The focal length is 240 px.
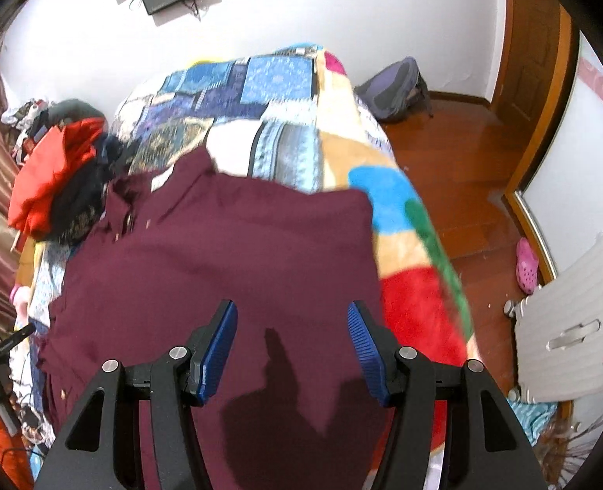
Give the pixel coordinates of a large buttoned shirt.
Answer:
[227,253]

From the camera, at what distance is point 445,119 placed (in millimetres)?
1219

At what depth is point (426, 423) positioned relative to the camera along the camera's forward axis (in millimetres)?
43

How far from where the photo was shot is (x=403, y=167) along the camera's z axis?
3.372 feet

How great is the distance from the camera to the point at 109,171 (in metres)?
0.36

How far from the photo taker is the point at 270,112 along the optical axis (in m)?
0.50

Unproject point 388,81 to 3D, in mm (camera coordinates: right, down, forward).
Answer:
(498, -916, 1059)

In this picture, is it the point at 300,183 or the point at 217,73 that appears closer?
the point at 300,183

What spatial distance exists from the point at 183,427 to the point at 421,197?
107.5 cm

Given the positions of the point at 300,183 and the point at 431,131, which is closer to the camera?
the point at 300,183

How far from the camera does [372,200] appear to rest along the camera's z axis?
25.5 centimetres

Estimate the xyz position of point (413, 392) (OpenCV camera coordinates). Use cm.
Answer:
(3.3, 4.2, 5.4)

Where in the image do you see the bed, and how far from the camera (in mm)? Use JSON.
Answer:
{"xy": [259, 78], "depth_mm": 557}

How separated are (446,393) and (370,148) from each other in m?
0.33

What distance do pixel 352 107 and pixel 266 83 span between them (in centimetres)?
24.9

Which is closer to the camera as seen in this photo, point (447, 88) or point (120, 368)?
point (120, 368)

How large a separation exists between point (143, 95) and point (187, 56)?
80.6cm

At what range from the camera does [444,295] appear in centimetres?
18.4

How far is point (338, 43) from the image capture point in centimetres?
104.9
